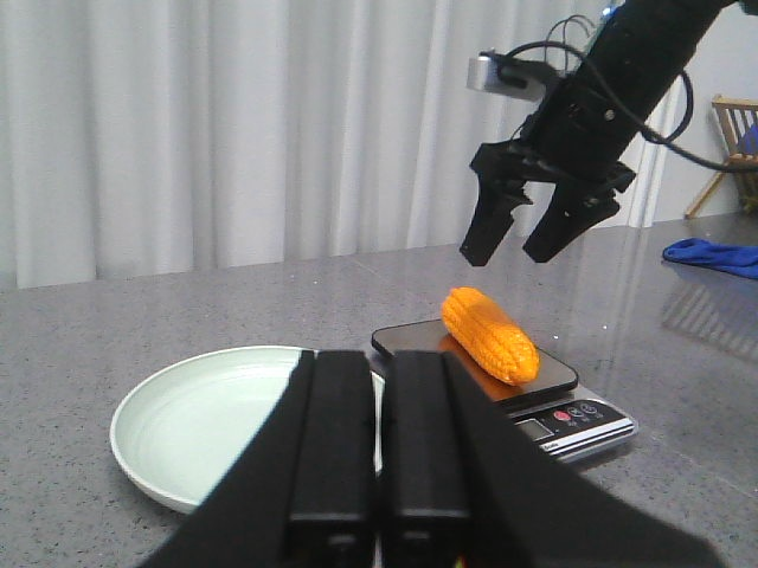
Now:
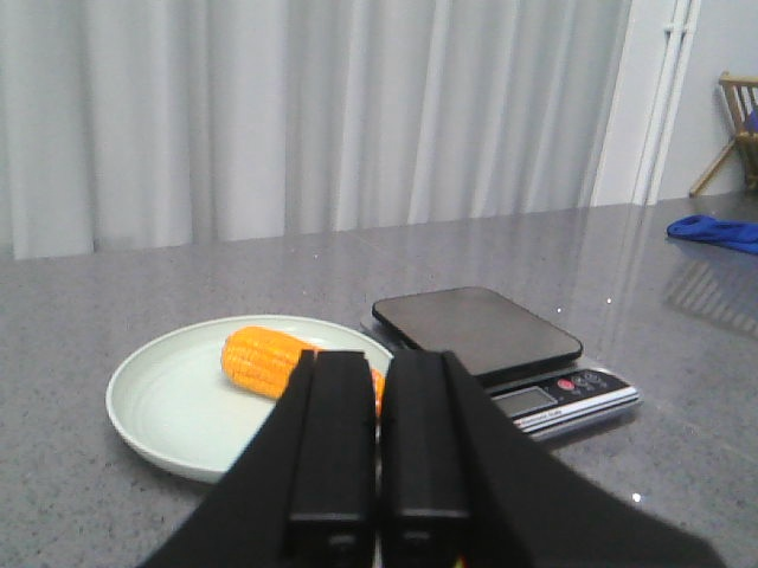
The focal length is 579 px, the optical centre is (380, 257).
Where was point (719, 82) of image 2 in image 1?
[712, 105]
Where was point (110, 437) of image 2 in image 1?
[114, 473]
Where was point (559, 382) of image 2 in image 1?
[555, 414]
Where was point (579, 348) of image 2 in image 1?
[575, 378]
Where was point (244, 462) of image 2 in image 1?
on the gripper
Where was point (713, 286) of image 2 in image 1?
[709, 311]
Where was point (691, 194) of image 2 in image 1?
[686, 216]
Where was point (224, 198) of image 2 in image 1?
[225, 225]
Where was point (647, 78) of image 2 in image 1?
hidden
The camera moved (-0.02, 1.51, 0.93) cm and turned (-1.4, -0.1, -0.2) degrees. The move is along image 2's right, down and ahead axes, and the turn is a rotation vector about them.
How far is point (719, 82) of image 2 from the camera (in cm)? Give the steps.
Same point in image 1: (712, 105)
Lens distortion: small
Without the rotation = (712, 105) rotated by (1.4, 0.1, 0.2) degrees = (716, 91)
Shift in y = 91 − 82 = 9 px, too small to triangulate
Depth by eye ≈ 121.4 cm
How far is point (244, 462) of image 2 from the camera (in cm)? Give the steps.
Same point in image 1: it moves with the camera, so can't triangulate
Depth by eye ≈ 7.8 cm
